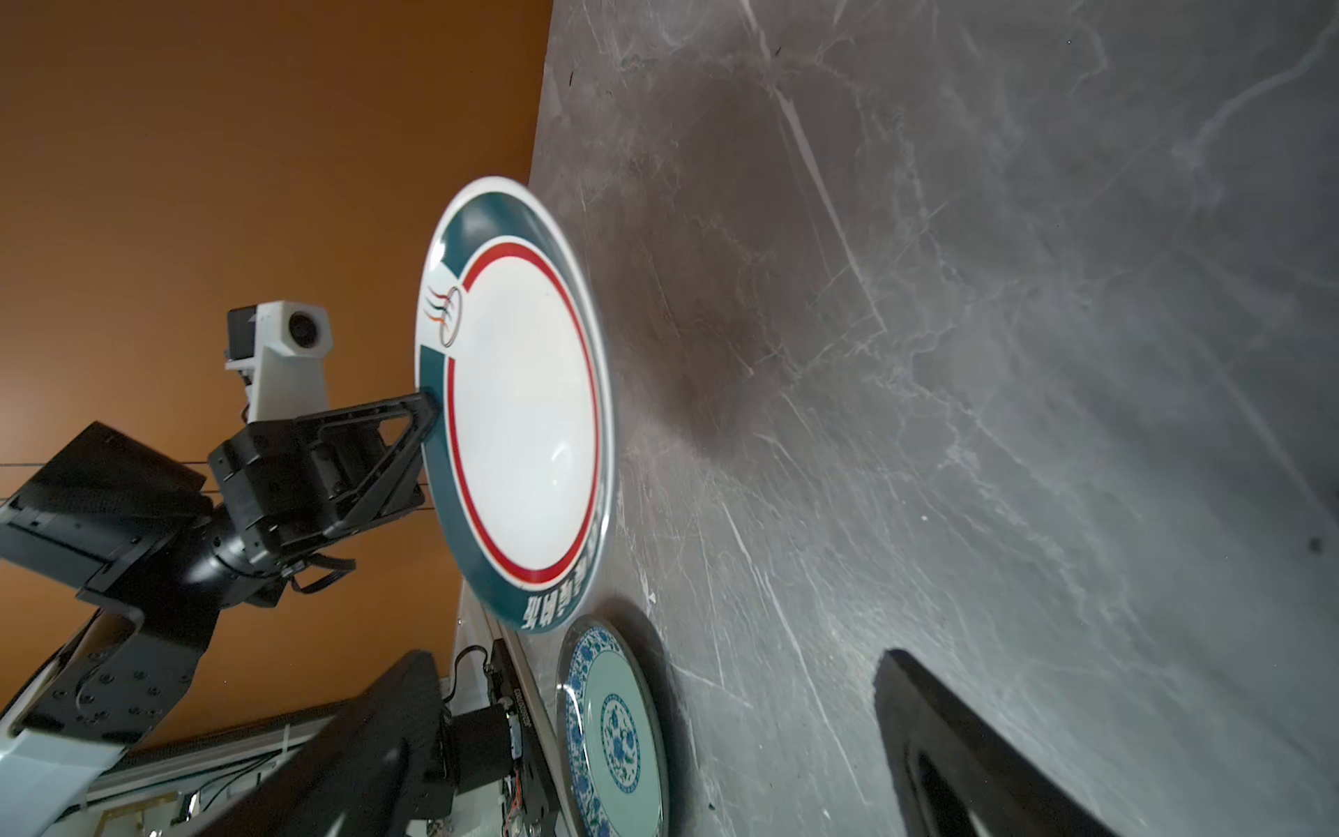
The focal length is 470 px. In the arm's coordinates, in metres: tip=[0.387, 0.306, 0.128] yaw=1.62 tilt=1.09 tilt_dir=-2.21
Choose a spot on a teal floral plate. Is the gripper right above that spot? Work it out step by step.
Teal floral plate: pixel (615, 730)
Where the gripper would land: (941, 599)
Gap right in the image ≈ -0.219 m
Gap up in the image ≈ -0.123 m
Image right, in the arm's axes = (cos(yaw), sin(yaw)) = (cos(1.62), sin(1.62)) = (-0.049, 0.999)
Image up, in the arm's axes = (-sin(yaw), cos(yaw)) = (-0.999, -0.049)
Move = gap right × image right + gap up × image up = -0.219 × (-0.049, 0.999) + (-0.123) × (-0.999, -0.049) = (0.134, -0.213) m
Target = tip + move = (0.387, 0.306) + (0.134, -0.213) = (0.521, 0.093) m
Distance to move = √(0.134² + (-0.213)²) = 0.252 m
Lined up (within 0.02 m)? 0.252 ≥ 0.02, so no
